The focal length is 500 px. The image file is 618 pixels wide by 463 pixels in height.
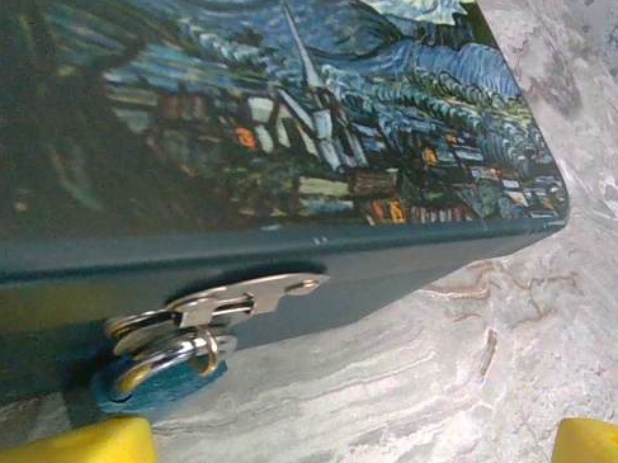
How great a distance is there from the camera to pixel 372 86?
8.3cm

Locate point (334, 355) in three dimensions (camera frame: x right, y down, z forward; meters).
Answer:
(0.008, 0.037, 0.148)

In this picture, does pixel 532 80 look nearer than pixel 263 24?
No

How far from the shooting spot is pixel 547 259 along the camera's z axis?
25.6 cm

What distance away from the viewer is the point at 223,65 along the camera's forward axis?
0.067m

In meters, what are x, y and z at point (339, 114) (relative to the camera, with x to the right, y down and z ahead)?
(0.005, -0.017, 0.075)

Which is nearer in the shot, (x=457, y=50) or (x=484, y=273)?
(x=457, y=50)

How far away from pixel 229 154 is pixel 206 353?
0.112ft

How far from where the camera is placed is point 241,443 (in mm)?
120

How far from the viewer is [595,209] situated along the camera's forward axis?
12.95 inches

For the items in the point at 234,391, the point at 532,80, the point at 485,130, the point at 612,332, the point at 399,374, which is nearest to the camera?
the point at 485,130

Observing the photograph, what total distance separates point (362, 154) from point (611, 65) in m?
0.647

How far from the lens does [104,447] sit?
0.074 metres

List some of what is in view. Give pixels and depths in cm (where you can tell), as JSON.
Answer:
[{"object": "metal hasp", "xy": [220, 307]}, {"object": "tiny blue padlock", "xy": [160, 379], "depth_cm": 8.5}, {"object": "swirly-painted box", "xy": [264, 94], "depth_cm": 6.8}]

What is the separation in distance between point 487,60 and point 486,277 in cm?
11.8

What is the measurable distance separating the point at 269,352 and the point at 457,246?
7.1cm

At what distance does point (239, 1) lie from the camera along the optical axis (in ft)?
0.243

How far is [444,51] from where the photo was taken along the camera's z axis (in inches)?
4.22
